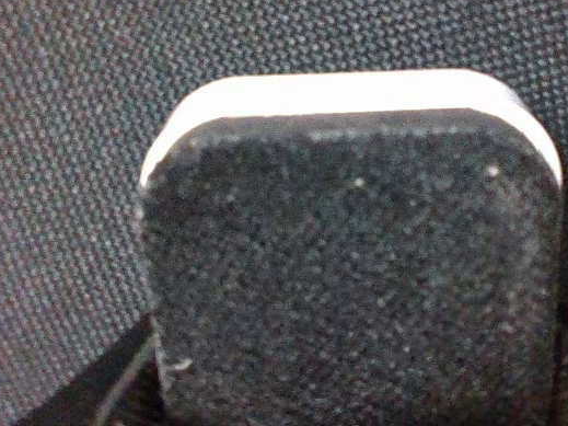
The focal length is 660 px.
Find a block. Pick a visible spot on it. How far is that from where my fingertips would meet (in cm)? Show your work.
Where the fingertips would meet: pixel (355, 354), depth ≈ 12.0 cm
Block: pixel (355, 248), depth ≈ 8.7 cm
Ahead = object depth − fingertip depth = 8.7 − 12.0 = -3.3 cm
Right of the fingertips ≈ -0.1 cm
Down from the fingertips ≈ -2.2 cm
Distance = √(ahead² + right² + down²) = √((-3.3)² + (-0.1)² + (-2.2)²) = 4.0 cm
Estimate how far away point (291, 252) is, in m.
0.087
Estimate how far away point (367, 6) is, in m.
0.110
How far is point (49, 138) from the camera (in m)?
0.117
